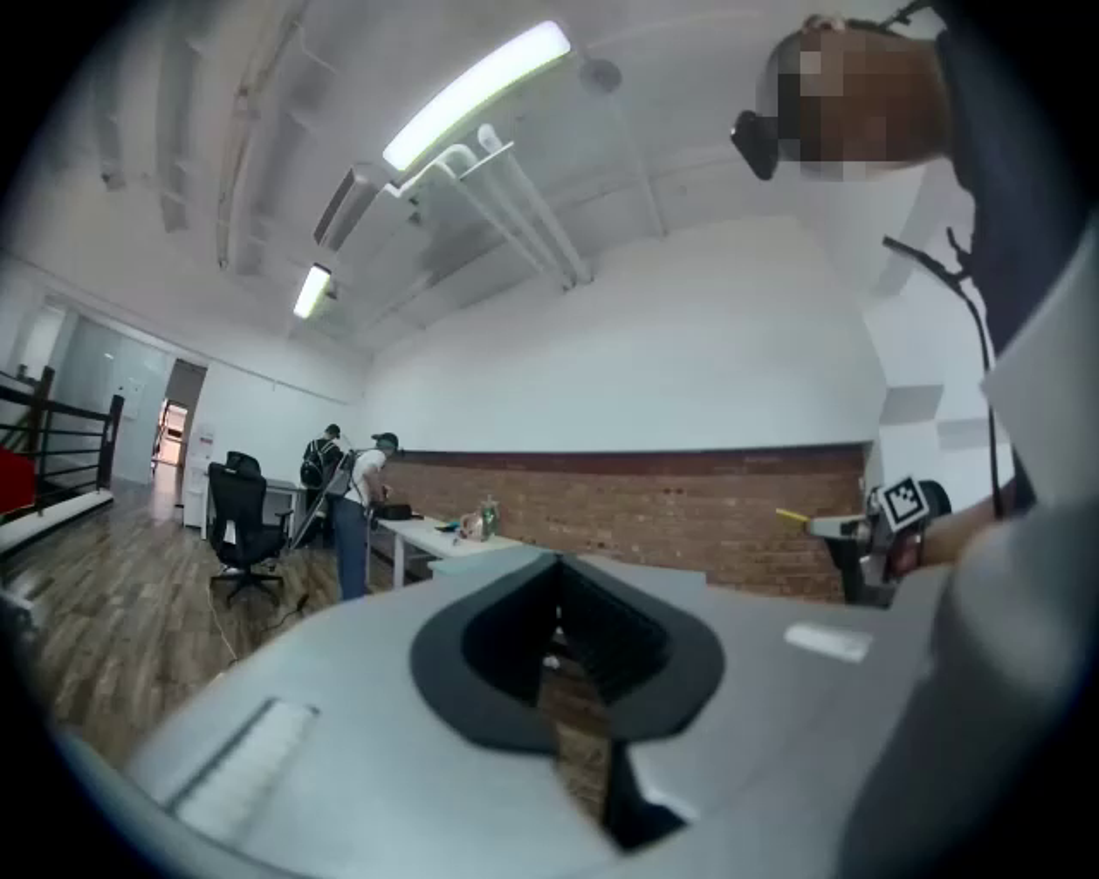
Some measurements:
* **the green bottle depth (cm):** 188.4
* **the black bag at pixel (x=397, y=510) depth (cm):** 200.4
